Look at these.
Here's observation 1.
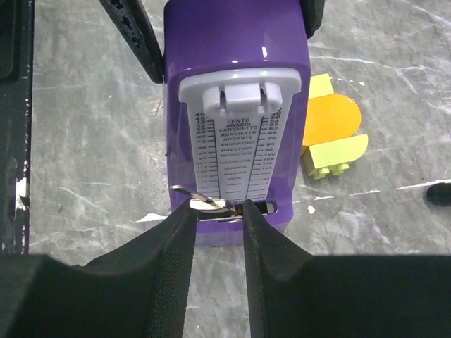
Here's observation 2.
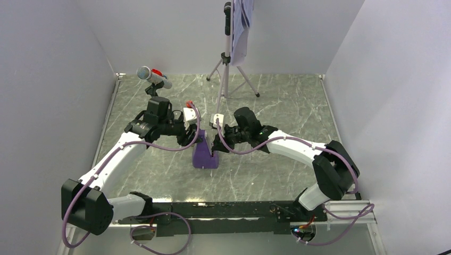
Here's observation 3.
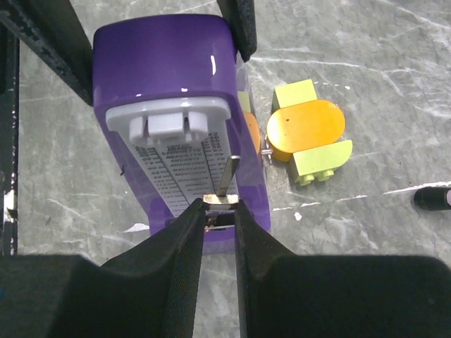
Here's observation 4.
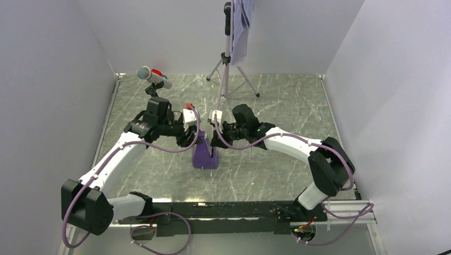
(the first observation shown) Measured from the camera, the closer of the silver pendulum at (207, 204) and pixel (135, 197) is the silver pendulum at (207, 204).
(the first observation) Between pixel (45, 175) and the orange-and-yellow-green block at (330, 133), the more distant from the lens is pixel (45, 175).
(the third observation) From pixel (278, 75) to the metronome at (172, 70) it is 23.0 centimetres.
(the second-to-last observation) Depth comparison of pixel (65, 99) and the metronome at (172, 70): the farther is pixel (65, 99).
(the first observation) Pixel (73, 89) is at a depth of 30.5 centimetres.
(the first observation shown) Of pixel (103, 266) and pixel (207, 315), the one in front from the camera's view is pixel (103, 266).
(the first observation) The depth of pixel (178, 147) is 11.0 centimetres.
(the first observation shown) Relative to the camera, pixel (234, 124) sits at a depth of 9.6 centimetres.
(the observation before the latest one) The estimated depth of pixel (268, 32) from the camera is 30.0 centimetres.
